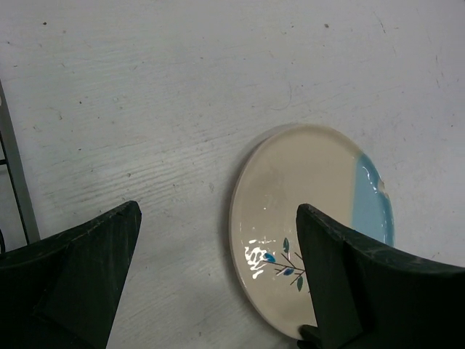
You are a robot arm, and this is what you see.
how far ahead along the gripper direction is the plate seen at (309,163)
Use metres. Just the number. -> 0.121
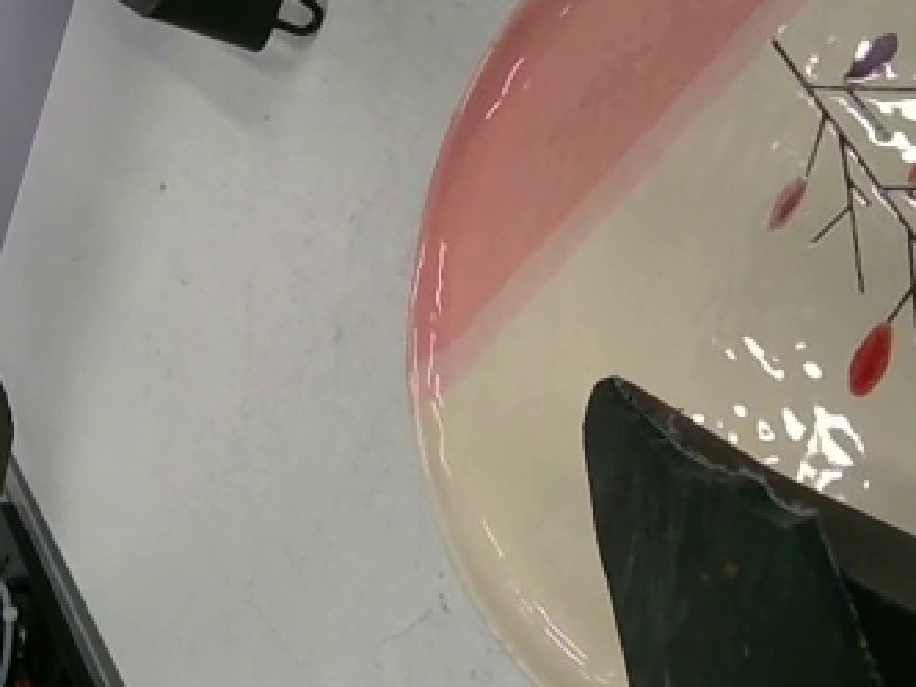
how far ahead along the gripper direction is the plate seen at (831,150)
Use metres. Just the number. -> 0.082
